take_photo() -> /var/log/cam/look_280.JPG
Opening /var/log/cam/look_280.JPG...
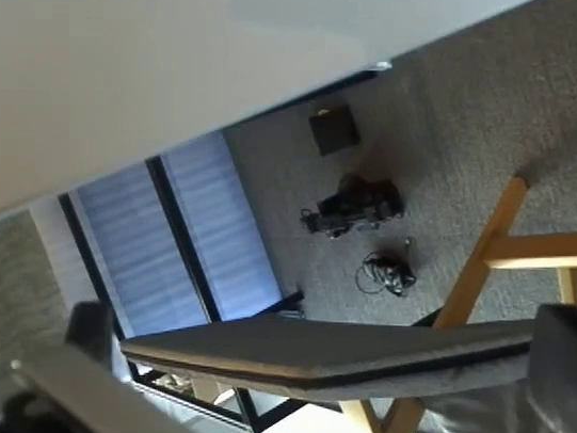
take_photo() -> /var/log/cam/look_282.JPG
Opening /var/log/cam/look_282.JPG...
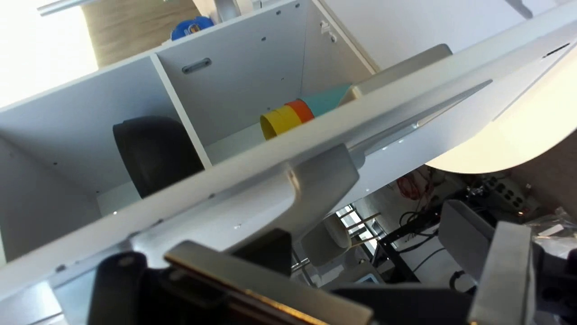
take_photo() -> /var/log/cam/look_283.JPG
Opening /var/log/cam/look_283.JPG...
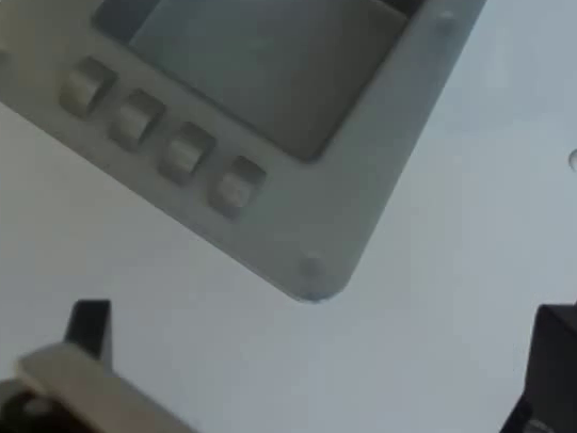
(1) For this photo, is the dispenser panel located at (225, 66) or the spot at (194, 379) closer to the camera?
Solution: the spot at (194, 379)
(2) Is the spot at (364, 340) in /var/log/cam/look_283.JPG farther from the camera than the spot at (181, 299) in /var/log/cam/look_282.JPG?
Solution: yes
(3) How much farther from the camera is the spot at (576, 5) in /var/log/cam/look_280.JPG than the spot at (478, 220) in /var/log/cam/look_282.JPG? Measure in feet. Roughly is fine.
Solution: 5 feet
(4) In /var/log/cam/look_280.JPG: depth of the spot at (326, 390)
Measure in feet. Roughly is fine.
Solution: 3 feet
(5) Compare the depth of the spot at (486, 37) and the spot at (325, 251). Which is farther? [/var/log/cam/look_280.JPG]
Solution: the spot at (325, 251)
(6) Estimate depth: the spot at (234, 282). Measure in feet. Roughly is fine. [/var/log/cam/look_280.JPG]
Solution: 10 feet
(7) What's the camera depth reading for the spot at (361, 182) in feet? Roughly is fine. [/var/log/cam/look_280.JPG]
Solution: 8 feet
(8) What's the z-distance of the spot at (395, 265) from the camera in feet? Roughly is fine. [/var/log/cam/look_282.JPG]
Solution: 6 feet
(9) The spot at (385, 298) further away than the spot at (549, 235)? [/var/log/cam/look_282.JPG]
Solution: no
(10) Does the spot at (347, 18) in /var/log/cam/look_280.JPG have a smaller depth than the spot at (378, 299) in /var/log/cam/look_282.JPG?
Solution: no
